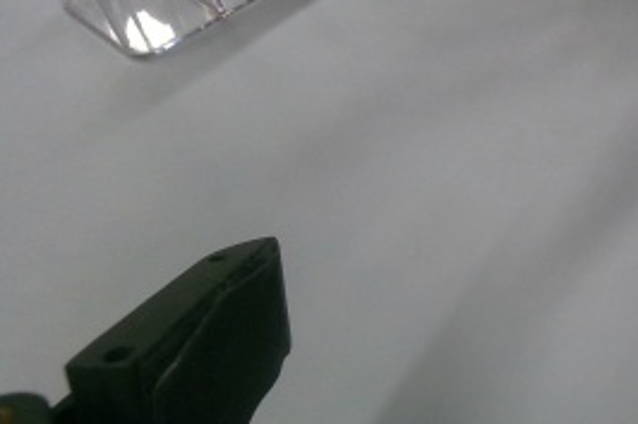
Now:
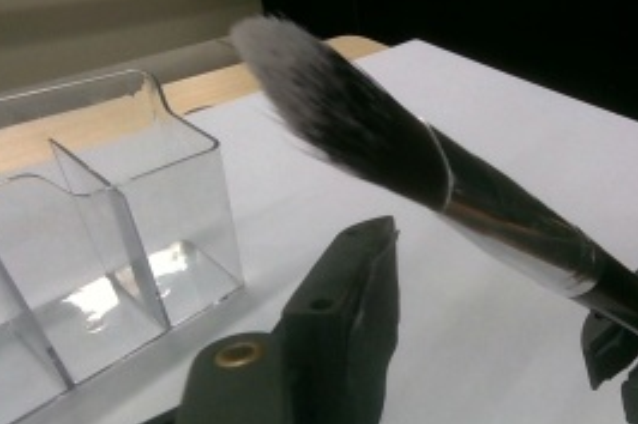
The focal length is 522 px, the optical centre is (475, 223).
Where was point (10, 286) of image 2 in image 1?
out of view
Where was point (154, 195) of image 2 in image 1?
out of view
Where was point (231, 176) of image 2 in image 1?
out of view
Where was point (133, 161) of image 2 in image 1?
out of view
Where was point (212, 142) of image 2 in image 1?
out of view
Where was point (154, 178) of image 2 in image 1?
out of view
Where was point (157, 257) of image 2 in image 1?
out of view
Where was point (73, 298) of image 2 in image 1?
out of view
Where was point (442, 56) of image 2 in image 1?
out of view
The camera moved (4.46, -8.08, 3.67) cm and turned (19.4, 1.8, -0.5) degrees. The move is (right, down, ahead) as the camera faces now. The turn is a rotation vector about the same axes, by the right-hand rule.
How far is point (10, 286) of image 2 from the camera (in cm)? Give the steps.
In image 1: out of view, so can't triangulate
Depth by eye ≈ 17.6 cm
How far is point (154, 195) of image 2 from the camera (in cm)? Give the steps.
In image 1: out of view, so can't triangulate
Depth by eye ≈ 20.6 cm
